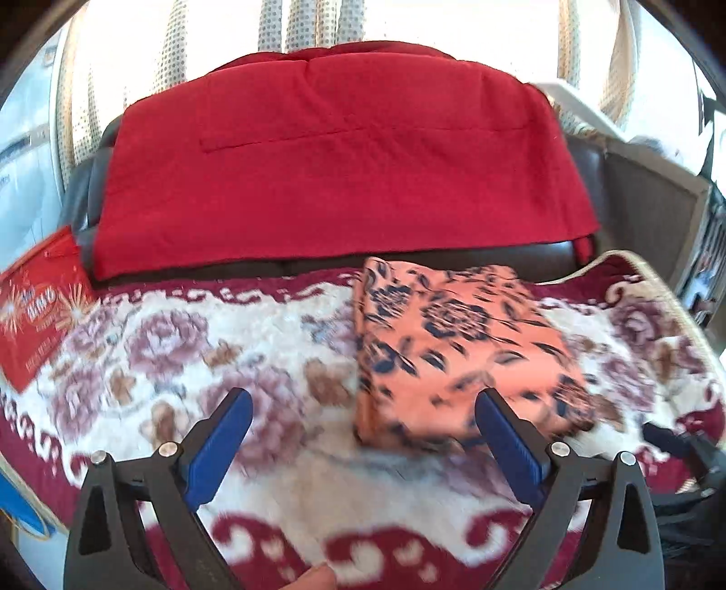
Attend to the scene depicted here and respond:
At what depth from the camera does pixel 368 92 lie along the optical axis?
488mm

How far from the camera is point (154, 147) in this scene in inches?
18.87

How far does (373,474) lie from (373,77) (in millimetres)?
744

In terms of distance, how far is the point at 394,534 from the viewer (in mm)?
163

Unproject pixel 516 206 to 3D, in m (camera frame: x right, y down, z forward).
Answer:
(0.330, -0.226, 0.500)

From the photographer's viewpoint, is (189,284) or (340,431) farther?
(189,284)

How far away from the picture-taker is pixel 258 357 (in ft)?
1.03

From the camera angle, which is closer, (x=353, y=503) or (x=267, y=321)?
(x=353, y=503)

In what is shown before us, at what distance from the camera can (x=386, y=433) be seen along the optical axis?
18.6 cm

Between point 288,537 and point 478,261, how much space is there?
0.53 meters

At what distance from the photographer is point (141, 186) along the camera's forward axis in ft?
1.58

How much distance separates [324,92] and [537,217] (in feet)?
1.83

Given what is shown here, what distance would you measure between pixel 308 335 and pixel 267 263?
0.23 meters

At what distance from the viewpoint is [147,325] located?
1.218ft

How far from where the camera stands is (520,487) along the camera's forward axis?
63mm

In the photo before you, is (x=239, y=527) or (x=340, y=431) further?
(x=340, y=431)

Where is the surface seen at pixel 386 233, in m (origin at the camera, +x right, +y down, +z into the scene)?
(0.045, -0.144, 0.501)

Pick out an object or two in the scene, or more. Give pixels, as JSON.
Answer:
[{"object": "garment", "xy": [458, 345]}]
